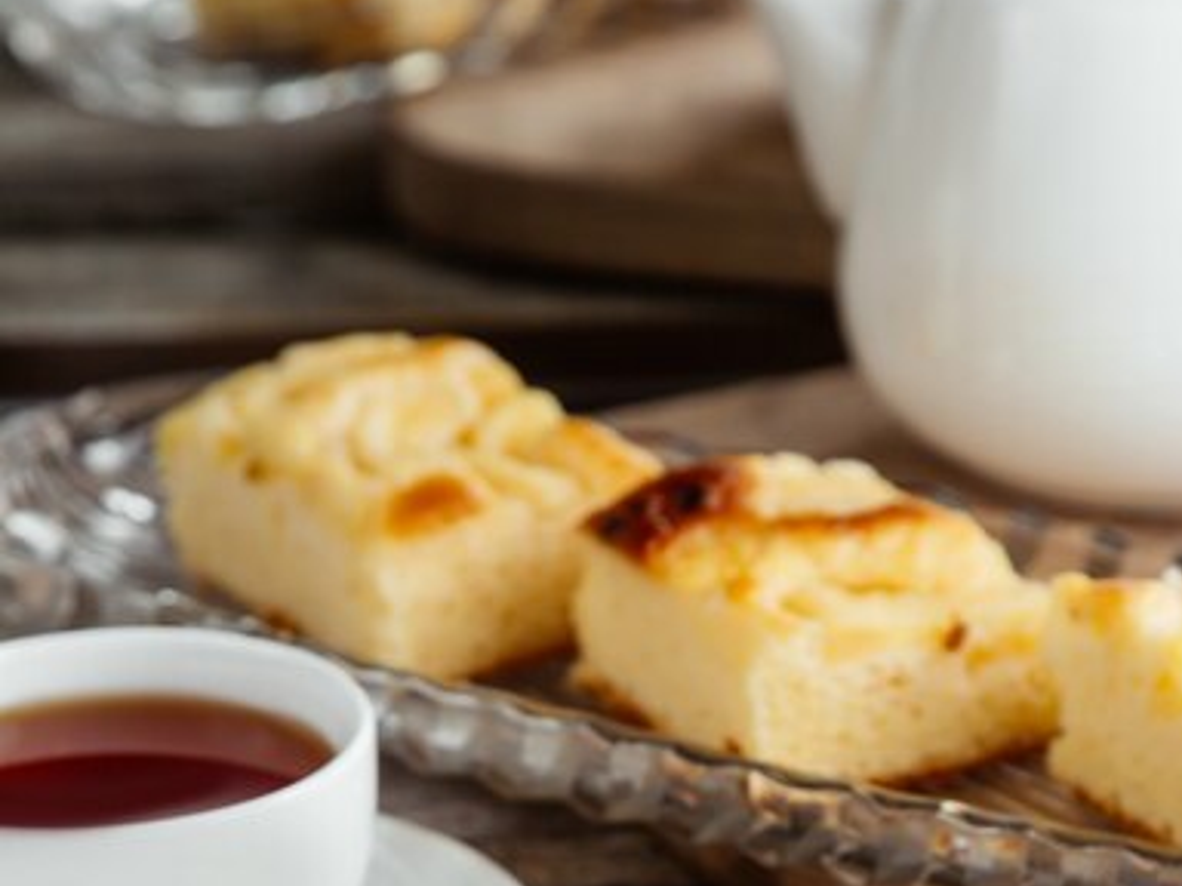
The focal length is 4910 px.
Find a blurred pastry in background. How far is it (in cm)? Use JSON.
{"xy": [392, 499], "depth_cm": 90.9}
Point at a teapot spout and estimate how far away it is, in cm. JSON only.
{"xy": [823, 32], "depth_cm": 99.1}
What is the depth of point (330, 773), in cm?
77.3
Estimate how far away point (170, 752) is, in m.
0.801
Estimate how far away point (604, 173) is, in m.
1.176
